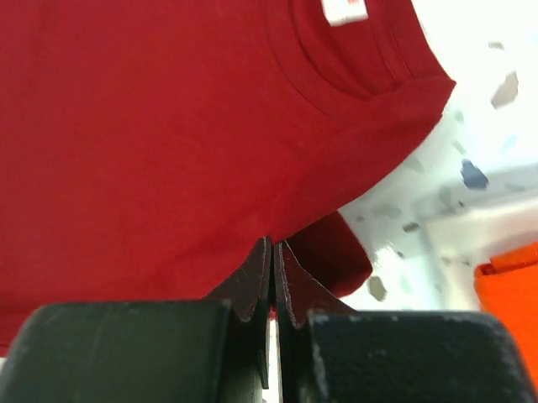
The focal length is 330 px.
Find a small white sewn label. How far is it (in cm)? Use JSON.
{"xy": [356, 13], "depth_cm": 21.1}
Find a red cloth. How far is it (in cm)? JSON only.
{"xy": [176, 132], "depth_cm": 27.7}
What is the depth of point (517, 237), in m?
0.20
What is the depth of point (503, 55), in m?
0.19
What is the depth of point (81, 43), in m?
0.30
